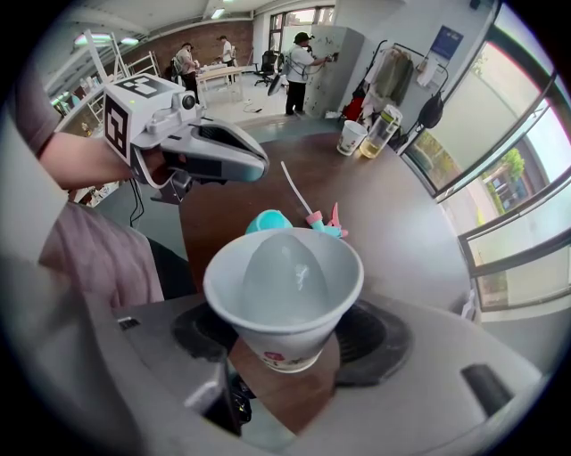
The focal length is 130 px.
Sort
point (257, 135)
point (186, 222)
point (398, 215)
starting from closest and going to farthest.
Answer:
point (186, 222) → point (398, 215) → point (257, 135)

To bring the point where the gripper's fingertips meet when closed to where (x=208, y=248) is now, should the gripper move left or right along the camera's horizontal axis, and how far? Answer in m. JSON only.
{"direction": "left", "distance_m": 0.142}

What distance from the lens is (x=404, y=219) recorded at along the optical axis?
1.048ft

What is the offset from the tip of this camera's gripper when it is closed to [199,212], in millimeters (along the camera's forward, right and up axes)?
(148, -181, 74)

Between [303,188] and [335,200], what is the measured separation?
80 mm

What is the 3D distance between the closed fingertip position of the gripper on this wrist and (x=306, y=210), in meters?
0.202

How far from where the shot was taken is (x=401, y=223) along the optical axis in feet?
1.020

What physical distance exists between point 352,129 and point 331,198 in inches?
9.70

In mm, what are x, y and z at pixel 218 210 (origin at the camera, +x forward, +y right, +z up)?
(262, -146, 24)

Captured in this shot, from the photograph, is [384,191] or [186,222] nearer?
[186,222]

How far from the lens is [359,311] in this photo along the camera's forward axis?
0.313 ft

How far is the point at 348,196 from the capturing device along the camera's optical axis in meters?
0.319

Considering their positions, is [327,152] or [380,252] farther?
[327,152]

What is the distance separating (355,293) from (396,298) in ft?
0.863

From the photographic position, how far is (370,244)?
0.899 feet

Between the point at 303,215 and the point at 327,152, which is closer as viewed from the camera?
the point at 303,215

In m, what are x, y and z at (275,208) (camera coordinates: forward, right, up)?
(0.279, -0.027, 0.028)

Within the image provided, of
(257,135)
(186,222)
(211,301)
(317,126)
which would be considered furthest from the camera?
(317,126)

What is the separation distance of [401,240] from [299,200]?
28.9 centimetres

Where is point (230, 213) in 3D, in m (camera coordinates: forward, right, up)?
(0.263, -0.118, 0.018)

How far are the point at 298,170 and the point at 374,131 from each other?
0.288 m

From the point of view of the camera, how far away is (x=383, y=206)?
0.324m

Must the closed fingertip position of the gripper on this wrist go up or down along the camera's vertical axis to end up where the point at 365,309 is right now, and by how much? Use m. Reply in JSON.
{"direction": "down", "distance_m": 0.024}

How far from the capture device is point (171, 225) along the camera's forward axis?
0.957 meters

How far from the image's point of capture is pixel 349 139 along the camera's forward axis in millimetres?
333

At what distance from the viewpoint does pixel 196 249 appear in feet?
0.732

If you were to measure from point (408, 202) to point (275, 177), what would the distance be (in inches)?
16.87
